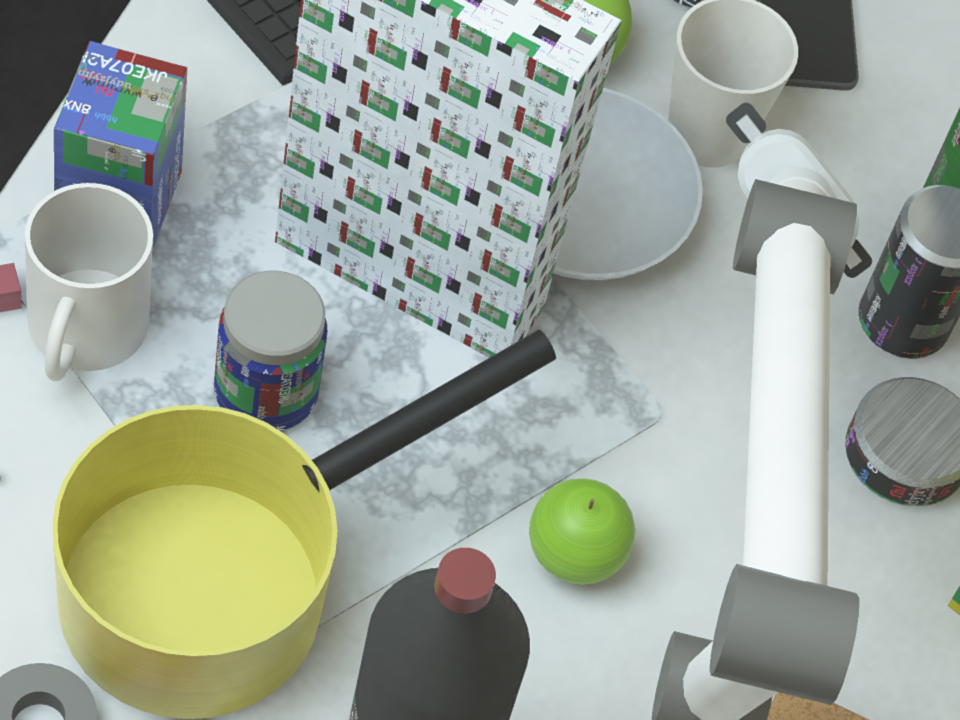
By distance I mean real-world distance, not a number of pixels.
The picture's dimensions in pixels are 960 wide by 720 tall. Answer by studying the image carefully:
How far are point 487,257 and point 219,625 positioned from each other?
0.29m

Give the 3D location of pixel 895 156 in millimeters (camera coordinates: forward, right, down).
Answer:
(1957, 301, -148)

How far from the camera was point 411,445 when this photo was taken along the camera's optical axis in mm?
1775

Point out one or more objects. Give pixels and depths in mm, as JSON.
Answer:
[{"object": "box", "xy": [442, 151], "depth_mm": 1668}, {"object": "mug", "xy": [88, 252], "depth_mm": 1793}]

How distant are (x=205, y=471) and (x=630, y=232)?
361 millimetres

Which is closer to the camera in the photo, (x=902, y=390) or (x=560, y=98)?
(x=560, y=98)

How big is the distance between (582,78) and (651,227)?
0.34 meters

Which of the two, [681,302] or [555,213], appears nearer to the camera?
[555,213]

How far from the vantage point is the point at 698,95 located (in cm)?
185.6

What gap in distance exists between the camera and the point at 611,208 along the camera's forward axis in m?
1.89

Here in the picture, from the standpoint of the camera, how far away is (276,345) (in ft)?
5.53

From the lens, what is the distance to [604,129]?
1.91 meters

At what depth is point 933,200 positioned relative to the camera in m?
1.78

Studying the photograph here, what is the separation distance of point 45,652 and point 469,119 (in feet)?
1.38

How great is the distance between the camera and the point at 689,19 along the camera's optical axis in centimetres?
187.0

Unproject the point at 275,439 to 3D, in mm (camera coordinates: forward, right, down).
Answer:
(1662, -126, 49)

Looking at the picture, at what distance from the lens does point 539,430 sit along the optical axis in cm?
179.3

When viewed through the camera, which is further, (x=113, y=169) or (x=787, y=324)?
(x=113, y=169)
